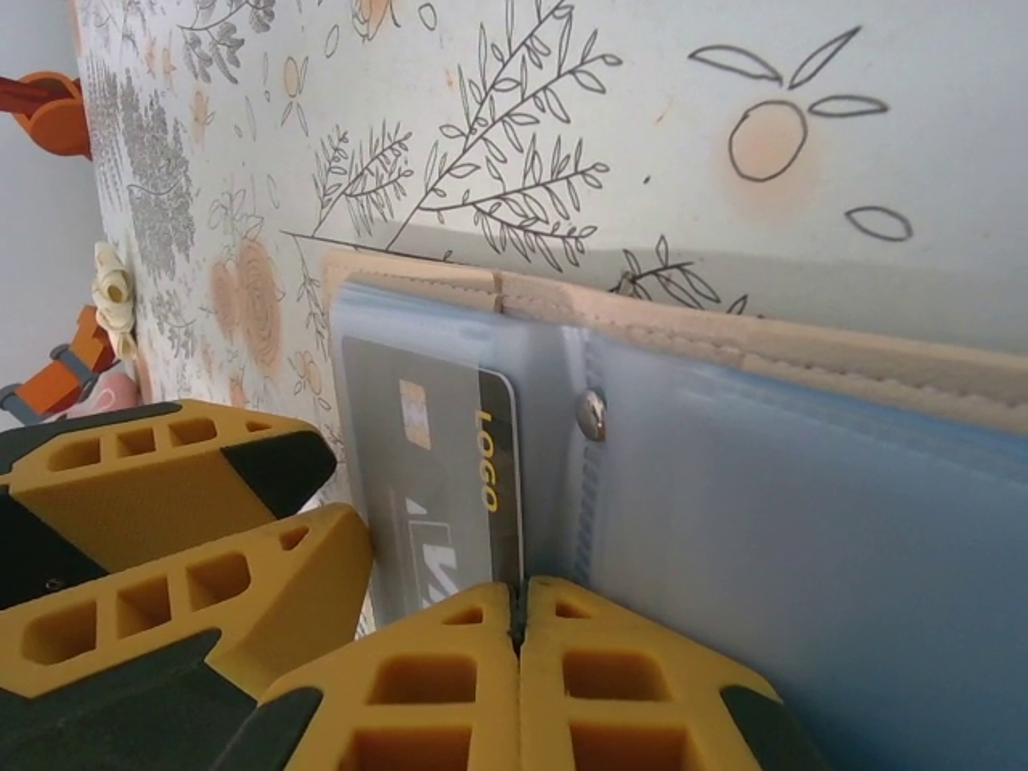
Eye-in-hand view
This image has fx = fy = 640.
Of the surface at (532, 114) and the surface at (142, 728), the surface at (142, 728) is higher.
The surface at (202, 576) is 45 millimetres above the tabletop.
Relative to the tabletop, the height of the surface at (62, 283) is 27 millimetres.
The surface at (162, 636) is 54 millimetres above the tabletop.
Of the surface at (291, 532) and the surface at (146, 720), the surface at (146, 720) is higher.
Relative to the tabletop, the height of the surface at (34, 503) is 67 millimetres.
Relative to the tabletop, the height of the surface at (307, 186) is 0 millimetres.
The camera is 64 millimetres above the tabletop.
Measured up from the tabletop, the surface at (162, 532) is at 45 millimetres.
